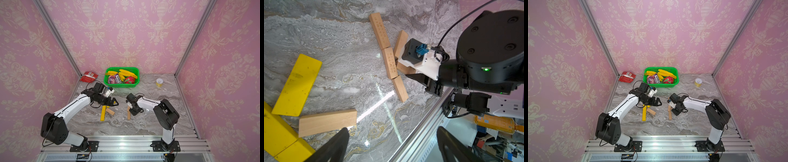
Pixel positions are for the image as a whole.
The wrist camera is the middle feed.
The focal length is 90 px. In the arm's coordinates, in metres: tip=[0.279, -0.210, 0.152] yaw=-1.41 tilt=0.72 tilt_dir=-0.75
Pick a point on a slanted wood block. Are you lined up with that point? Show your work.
Slanted wood block: pixel (327, 123)
Where the gripper would land if lowered straight down: (358, 100)
Offset right in the image ≈ -0.059 m
Offset up in the image ≈ -0.028 m
Image right, in the arm's axes = (cos(yaw), sin(yaw)) = (cos(-1.41), sin(-1.41)) = (0.160, -0.987)
Image up, in the arm's axes = (-sin(yaw), cos(yaw)) = (0.987, 0.160)
Move = offset right × image right + offset up × image up = -0.059 × (0.160, -0.987) + (-0.028) × (0.987, 0.160) = (-0.037, 0.054) m
Goal = tip + move = (0.279, -0.210) + (-0.037, 0.054) = (0.242, -0.156) m
Length of the move = √((-0.037)² + 0.054²) = 0.065 m
Lined up (within 0.02 m)? 0.065 ≥ 0.02, so no
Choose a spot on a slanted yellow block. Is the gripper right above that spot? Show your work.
Slanted yellow block: pixel (297, 85)
Where the gripper would land if lowered straight down: (358, 100)
Offset right in the image ≈ -0.095 m
Offset up in the image ≈ 0.040 m
Image right, in the arm's axes = (cos(yaw), sin(yaw)) = (cos(-1.41), sin(-1.41)) = (0.160, -0.987)
Image up, in the arm's axes = (-sin(yaw), cos(yaw)) = (0.987, 0.160)
Move = offset right × image right + offset up × image up = -0.095 × (0.160, -0.987) + 0.040 × (0.987, 0.160) = (0.024, 0.100) m
Goal = tip + move = (0.279, -0.210) + (0.024, 0.100) = (0.303, -0.110) m
Length of the move = √(0.024² + 0.100²) = 0.103 m
Lined up (within 0.02 m)? 0.103 ≥ 0.02, so no
